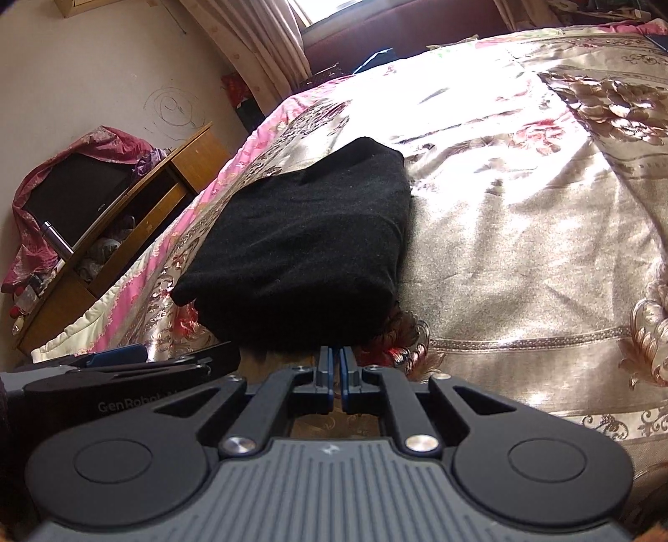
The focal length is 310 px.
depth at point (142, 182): 1.017m
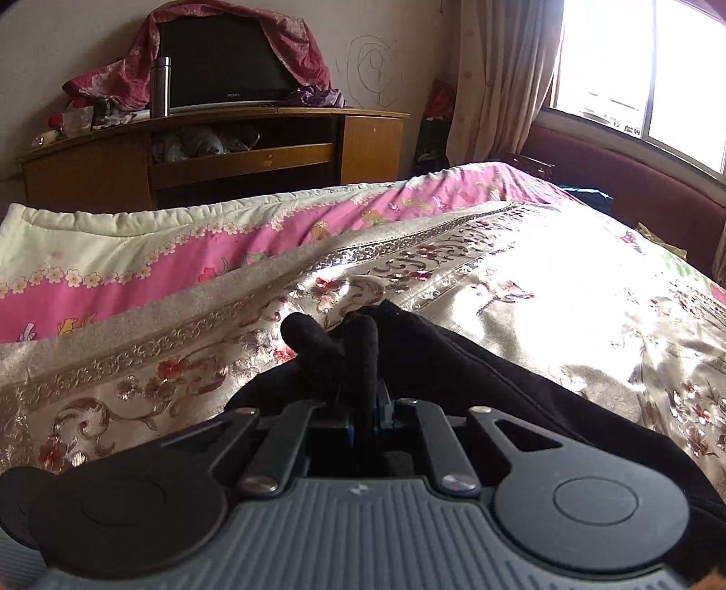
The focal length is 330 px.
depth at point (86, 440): 0.162m
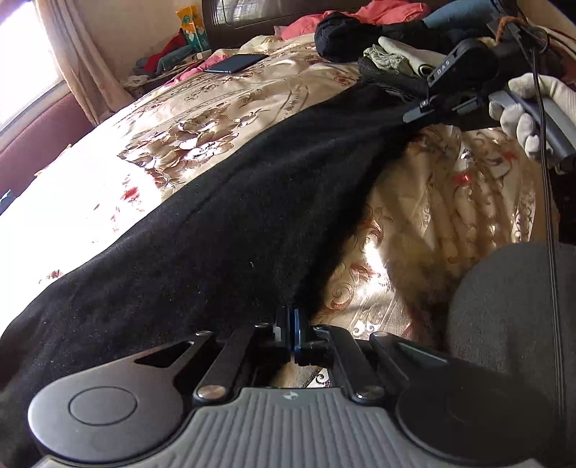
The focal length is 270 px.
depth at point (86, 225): 0.305m
